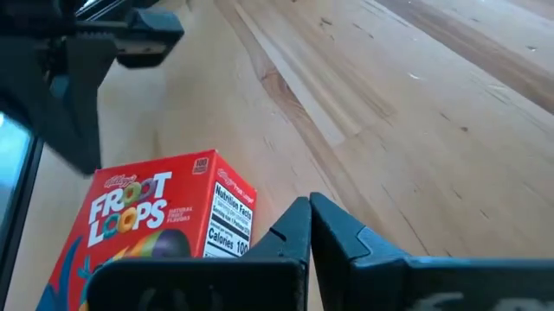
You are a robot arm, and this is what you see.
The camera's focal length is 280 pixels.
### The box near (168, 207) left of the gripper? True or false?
true

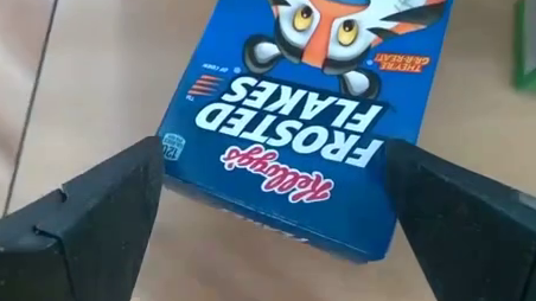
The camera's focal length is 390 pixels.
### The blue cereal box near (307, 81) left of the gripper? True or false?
false

